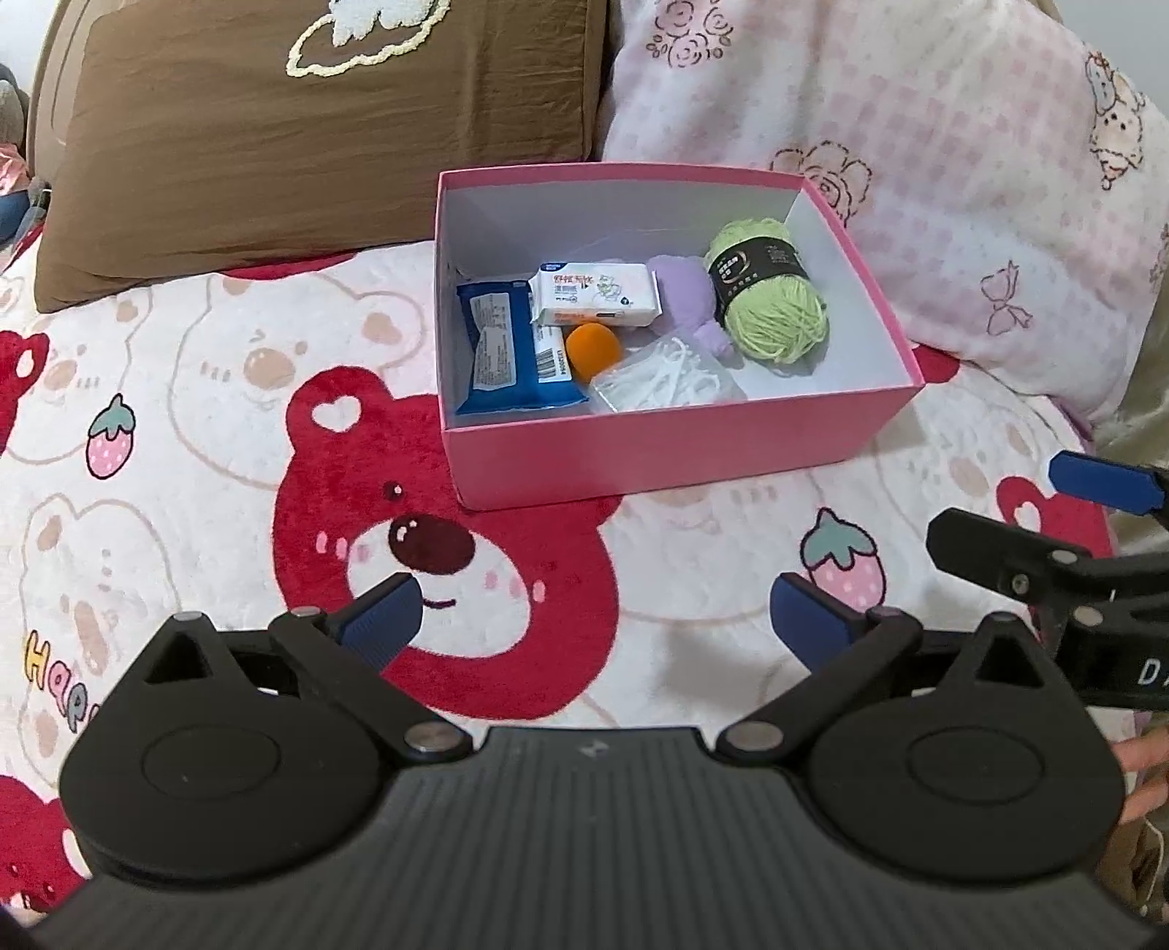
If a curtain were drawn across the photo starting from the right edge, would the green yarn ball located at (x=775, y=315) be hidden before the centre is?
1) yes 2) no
1) yes
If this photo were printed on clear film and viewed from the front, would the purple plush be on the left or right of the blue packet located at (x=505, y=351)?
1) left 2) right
2) right
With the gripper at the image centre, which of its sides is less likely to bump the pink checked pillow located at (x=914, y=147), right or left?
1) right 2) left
2) left
